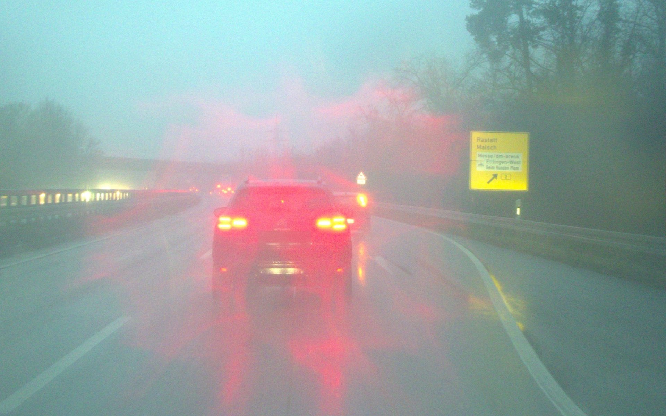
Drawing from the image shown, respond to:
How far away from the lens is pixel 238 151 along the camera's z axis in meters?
14.0

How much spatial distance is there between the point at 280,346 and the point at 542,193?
3227 centimetres

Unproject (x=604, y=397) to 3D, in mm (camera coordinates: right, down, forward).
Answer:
(10109, 7094, 43877)

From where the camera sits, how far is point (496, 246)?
45175mm

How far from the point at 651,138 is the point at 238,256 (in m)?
32.8

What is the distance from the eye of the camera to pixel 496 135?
148 feet

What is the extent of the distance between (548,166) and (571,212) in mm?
1949

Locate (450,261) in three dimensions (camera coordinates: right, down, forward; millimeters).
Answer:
(4544, 2196, 45335)

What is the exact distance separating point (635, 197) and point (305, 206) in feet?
107

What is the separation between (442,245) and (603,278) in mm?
6108

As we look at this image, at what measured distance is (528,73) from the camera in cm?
4480

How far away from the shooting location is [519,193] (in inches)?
1776

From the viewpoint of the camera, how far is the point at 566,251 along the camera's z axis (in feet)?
147

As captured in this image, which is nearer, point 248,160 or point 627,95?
point 248,160

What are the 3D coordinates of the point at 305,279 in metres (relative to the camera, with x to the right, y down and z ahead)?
(-0.30, 0.89, 14.02)

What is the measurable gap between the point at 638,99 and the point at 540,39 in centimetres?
426

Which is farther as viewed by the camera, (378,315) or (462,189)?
(462,189)

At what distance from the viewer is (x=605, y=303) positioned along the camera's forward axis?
44301mm

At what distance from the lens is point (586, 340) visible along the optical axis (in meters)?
44.4

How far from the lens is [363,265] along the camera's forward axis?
14.2 m
